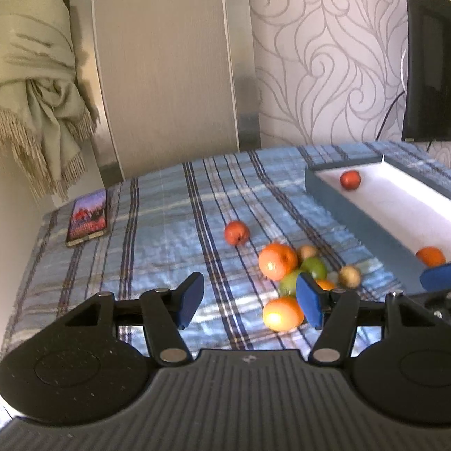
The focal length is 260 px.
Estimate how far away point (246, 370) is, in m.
0.053
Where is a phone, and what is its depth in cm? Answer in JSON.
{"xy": [88, 220], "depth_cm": 37.4}
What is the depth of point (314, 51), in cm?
55.6
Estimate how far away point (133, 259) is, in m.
0.301
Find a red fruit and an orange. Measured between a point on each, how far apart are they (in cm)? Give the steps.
Red fruit: pixel (236, 232), depth ≈ 29.9 cm
Orange: pixel (277, 259), depth ≈ 24.7 cm
Offset in the image plane ≈ 4.7 cm
Depth offset = 29.9 - 24.7 = 5.2 cm
Distance = √(offset in the image plane² + depth offset²) = √(4.7² + 5.2²) = 7.0 cm
